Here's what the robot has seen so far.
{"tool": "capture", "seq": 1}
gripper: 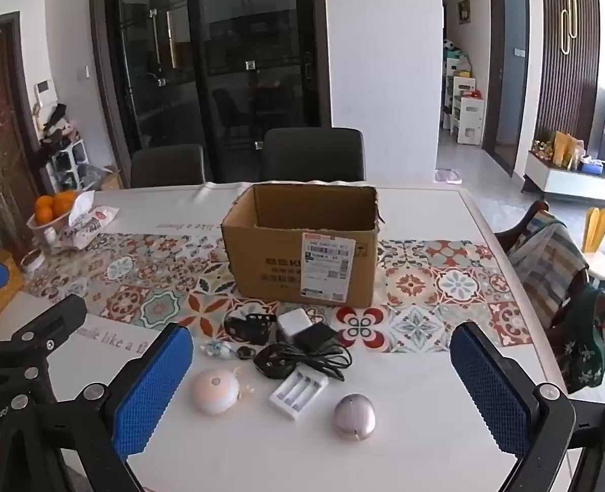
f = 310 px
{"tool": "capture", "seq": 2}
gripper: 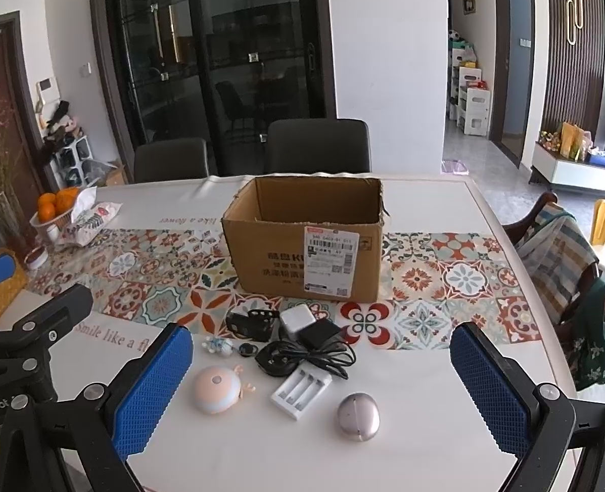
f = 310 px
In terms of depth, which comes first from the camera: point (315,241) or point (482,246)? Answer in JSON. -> {"estimate": "point (315,241)"}
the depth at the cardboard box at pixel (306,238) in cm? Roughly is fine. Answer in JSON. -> {"estimate_cm": 43}
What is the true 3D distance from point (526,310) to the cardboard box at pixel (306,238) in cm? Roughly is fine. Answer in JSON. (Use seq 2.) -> {"estimate_cm": 39}
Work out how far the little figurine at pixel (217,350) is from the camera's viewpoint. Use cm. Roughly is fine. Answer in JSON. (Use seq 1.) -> {"estimate_cm": 43}
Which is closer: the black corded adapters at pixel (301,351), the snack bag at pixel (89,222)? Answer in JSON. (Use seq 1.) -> {"estimate": "black corded adapters"}
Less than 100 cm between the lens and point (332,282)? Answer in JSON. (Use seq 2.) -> {"estimate": true}
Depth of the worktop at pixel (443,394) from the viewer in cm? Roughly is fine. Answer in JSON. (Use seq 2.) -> {"estimate_cm": 35}
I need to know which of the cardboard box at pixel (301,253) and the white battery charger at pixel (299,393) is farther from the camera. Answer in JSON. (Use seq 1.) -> {"estimate": "cardboard box"}
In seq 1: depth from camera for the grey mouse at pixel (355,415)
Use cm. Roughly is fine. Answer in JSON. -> {"estimate_cm": 33}
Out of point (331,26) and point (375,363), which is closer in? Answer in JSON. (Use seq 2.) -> {"estimate": "point (375,363)"}
